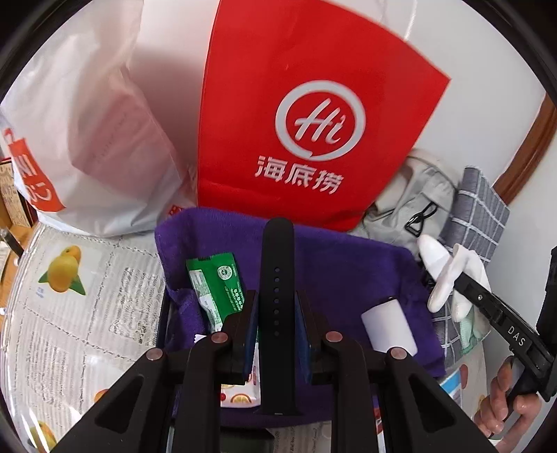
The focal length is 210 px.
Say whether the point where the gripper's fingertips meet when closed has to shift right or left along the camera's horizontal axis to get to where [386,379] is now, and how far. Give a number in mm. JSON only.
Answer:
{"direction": "right", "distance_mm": 41}

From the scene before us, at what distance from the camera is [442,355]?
0.637 ft

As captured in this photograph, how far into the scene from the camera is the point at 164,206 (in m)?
0.226

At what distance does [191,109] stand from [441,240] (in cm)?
41.7

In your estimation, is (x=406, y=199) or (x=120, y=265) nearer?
(x=120, y=265)

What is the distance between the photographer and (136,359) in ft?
0.493

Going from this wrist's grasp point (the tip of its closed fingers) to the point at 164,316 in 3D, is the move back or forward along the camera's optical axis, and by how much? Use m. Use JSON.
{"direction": "forward", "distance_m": 0.029}

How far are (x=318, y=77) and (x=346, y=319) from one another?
255 mm

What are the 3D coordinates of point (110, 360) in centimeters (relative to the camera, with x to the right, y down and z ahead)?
(-16.1, 11.6, 13.8)

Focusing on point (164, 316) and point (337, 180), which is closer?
point (164, 316)

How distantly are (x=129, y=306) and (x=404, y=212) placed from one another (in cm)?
38.0

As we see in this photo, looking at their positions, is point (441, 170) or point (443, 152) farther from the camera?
point (443, 152)

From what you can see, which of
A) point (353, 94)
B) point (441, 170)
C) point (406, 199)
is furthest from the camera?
point (406, 199)

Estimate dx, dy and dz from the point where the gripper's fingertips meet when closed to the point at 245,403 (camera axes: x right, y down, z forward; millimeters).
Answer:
(-23, 94, 4)

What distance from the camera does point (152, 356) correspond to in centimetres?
6.2

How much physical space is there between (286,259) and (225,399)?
122mm

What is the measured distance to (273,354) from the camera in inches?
4.08

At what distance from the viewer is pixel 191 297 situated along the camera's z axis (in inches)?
7.34

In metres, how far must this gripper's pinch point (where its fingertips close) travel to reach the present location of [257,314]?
0.024

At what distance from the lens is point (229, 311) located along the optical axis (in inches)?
7.69

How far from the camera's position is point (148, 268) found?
208 mm

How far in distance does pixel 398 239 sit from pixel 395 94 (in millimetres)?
221

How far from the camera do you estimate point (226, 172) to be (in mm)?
223

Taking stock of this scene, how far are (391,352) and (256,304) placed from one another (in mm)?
70

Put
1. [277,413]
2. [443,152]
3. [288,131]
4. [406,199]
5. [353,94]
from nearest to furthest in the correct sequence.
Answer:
[277,413]
[353,94]
[288,131]
[406,199]
[443,152]

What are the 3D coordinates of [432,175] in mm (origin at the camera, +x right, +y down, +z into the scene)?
(225, -94, 234)

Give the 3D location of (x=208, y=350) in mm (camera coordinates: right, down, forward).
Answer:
(-24, 39, 68)
